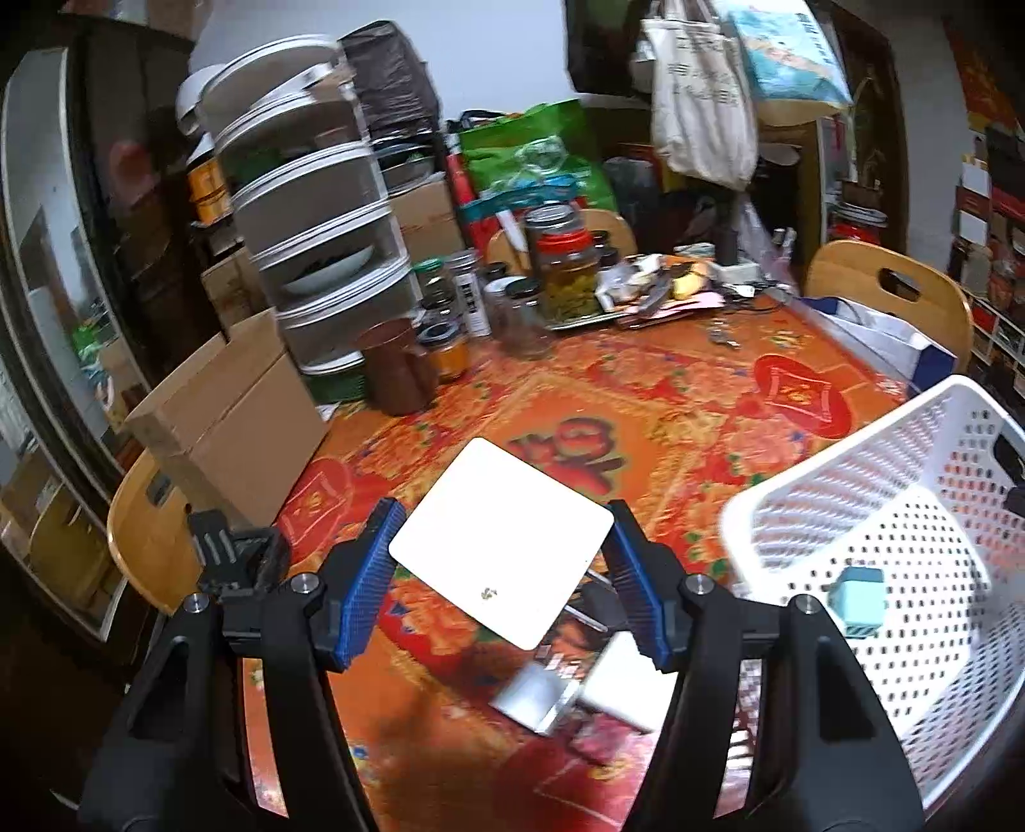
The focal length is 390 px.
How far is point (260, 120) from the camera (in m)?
0.35
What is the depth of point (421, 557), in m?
0.10
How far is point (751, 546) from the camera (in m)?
0.14
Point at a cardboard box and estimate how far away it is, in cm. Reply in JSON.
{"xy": [232, 425], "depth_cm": 37.0}
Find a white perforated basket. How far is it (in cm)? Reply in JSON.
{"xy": [785, 544], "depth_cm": 19.8}
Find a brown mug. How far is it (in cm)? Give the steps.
Position in the image: (400, 371)
Edge pixels: (387, 321), (410, 412)
Size in the image = √((410 − 387)² + (412 − 321)²) = 94 px
Actual size ≈ 13.1 cm
Depth = focal length × actual size ÷ size in the image = 390 × 13.1 ÷ 94 = 54.4 cm
